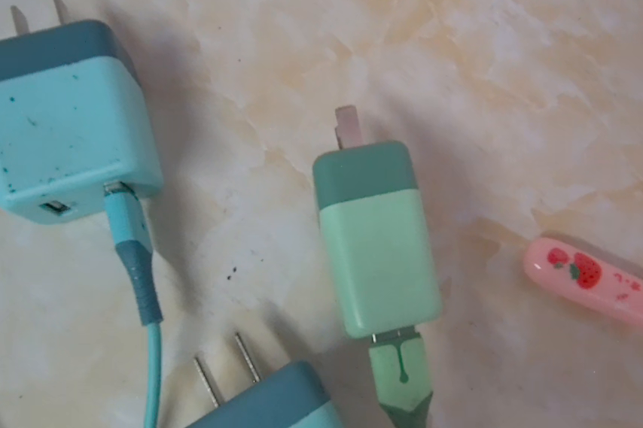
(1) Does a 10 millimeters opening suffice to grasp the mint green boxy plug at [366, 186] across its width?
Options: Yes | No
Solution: No
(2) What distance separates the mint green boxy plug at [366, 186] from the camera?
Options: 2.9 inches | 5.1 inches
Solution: 5.1 inches
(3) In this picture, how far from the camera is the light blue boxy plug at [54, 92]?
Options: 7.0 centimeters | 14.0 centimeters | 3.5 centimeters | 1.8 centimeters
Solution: 14.0 centimeters
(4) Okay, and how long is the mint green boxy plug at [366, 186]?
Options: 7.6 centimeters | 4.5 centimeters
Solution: 4.5 centimeters
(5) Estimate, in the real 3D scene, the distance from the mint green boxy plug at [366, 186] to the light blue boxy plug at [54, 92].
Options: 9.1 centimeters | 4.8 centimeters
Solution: 9.1 centimeters
